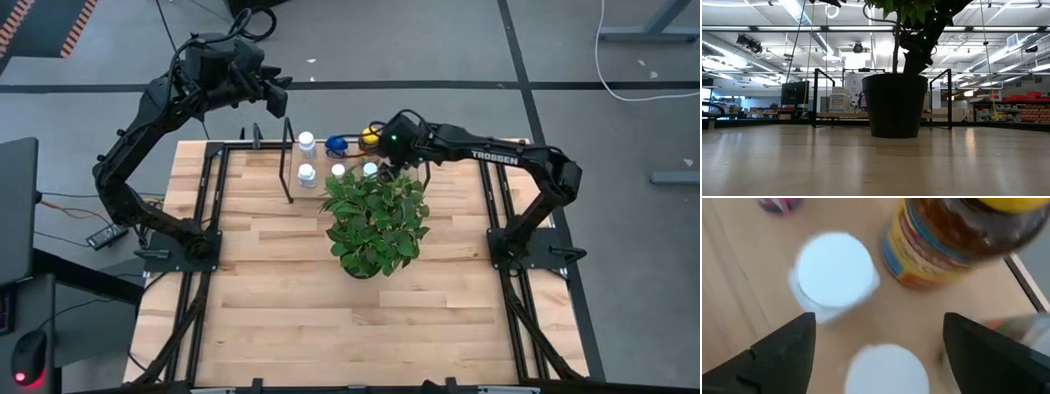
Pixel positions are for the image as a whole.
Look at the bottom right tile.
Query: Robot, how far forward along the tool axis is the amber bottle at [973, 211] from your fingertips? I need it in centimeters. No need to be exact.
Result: 3 cm.
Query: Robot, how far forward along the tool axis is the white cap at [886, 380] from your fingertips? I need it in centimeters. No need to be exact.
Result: 3 cm.
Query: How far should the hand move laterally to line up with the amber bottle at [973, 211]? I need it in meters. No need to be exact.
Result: Right 0.04 m.
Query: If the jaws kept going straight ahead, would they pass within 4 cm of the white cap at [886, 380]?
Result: Nope.
